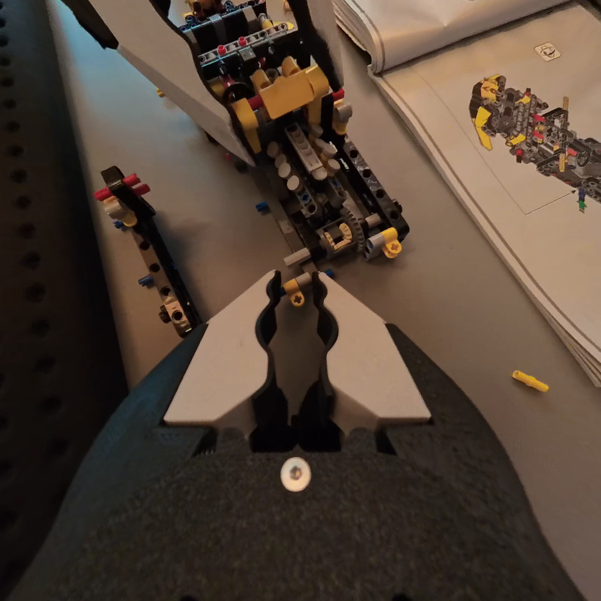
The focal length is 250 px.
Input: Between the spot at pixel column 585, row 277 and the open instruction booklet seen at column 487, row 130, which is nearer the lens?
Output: the spot at pixel column 585, row 277
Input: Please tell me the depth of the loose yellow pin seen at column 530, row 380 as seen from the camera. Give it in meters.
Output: 0.143 meters
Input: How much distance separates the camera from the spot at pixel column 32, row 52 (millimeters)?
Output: 196 millimeters
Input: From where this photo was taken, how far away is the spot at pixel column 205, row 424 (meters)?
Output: 0.063 meters
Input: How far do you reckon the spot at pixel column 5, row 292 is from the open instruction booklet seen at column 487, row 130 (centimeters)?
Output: 33.2 centimeters
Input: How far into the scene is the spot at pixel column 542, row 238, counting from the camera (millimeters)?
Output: 166 millimeters
